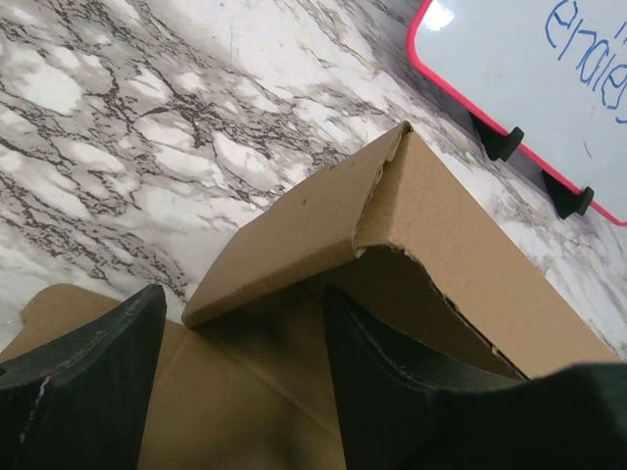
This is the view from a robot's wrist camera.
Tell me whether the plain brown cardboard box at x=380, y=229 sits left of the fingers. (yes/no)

No

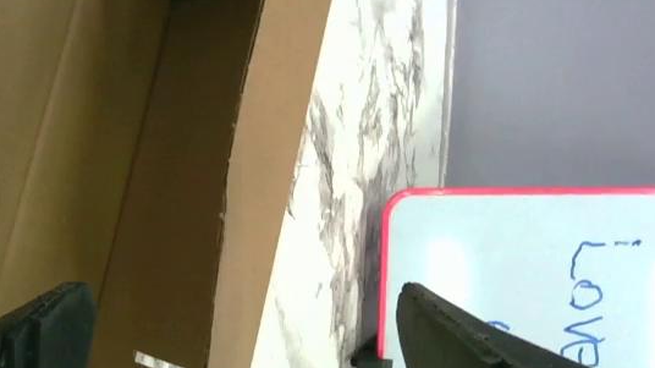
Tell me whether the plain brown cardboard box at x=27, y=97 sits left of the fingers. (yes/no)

Yes

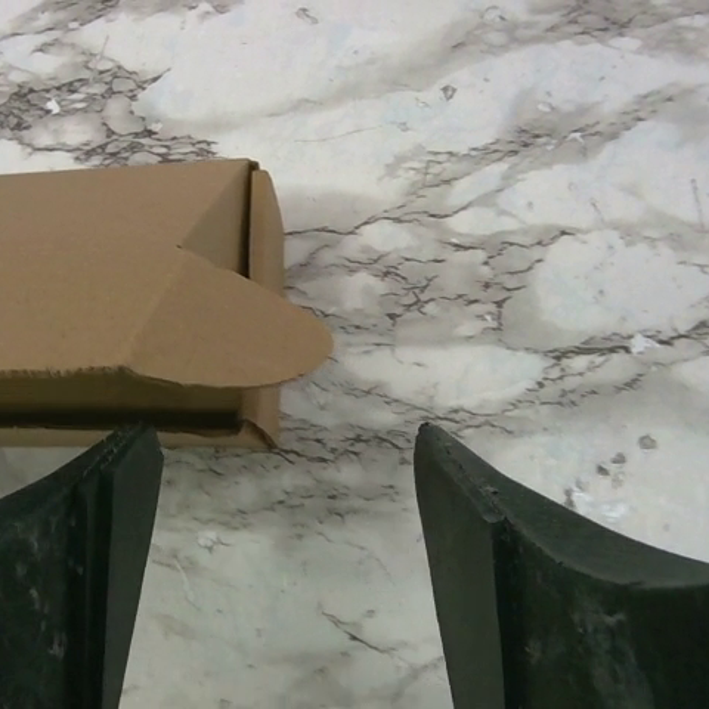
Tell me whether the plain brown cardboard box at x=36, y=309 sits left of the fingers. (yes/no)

Yes

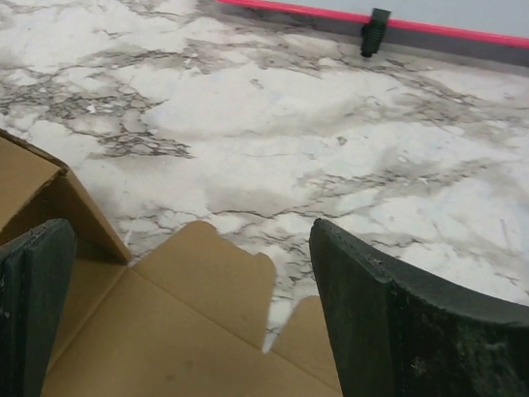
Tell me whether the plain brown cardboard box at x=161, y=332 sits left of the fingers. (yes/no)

Yes

